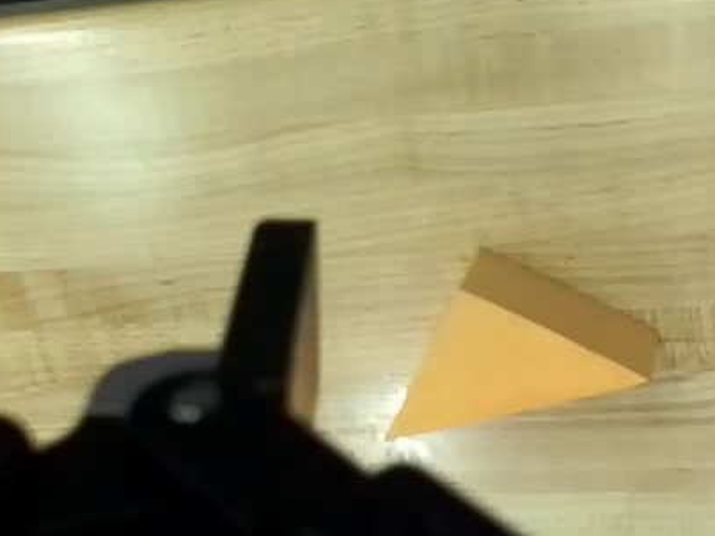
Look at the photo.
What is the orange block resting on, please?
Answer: A light wooden surface
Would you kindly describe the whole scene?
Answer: An orange, wedge-shaped block lies on a pale wood-grain surface. A dark gripper, somewhat blurry, reaches in from the lower left, and light reflects off the wood in places.
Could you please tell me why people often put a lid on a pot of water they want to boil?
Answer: A lid holds in heat, so the water boils sooner.
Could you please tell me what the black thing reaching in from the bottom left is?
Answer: Part of the gripper
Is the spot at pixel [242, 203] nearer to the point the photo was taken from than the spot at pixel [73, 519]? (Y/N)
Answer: N.
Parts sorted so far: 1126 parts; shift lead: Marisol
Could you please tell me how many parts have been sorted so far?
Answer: 1126 parts
